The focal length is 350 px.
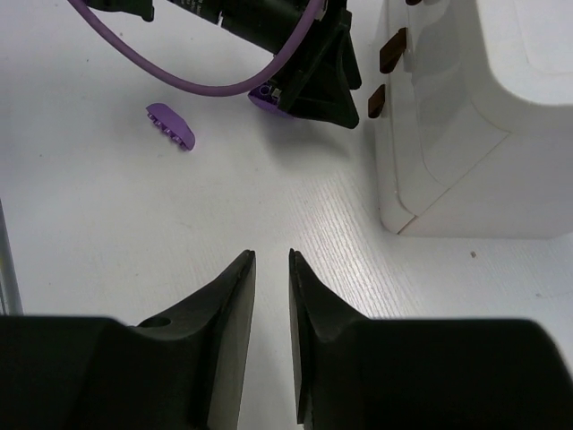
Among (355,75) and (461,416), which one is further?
(355,75)

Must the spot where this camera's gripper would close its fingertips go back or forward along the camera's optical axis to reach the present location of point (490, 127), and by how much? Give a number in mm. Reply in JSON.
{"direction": "forward", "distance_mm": 19}

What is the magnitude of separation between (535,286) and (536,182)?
194mm

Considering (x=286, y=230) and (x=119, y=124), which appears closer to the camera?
(x=286, y=230)

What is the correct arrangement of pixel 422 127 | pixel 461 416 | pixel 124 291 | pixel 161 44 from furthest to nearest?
pixel 161 44 → pixel 124 291 → pixel 422 127 → pixel 461 416

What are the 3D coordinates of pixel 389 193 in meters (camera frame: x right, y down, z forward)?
(0.100, -0.027, 0.342)

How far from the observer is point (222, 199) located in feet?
1.334

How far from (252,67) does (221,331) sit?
0.427 metres

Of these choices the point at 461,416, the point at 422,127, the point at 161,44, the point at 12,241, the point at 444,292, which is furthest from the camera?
the point at 161,44

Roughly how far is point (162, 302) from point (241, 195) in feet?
0.479

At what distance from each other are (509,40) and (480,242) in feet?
0.858

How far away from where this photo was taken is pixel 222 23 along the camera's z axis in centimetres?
29.4

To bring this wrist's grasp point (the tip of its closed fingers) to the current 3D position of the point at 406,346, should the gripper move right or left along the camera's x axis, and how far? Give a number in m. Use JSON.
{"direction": "right", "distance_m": 0.017}

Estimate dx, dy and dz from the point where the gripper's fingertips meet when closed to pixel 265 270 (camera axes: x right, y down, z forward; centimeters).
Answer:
(-1.7, 3.8, 23.2)

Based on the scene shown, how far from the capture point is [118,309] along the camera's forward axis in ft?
1.252

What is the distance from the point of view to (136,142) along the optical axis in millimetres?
434

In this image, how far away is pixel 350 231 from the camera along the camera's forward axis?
38.6 centimetres

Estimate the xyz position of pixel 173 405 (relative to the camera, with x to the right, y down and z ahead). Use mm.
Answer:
(-20, 32, 60)

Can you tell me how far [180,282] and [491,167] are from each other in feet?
1.031

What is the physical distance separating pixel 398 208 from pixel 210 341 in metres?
0.272

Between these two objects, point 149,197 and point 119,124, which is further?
point 119,124

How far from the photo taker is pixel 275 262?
38.3cm

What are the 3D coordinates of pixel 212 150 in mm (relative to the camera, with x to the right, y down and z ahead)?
(-90, -85, 424)

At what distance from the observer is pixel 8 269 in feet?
1.324

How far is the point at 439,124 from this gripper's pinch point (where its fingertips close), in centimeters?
13.7

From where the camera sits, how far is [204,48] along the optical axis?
46.4 cm

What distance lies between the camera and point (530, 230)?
1.099 ft
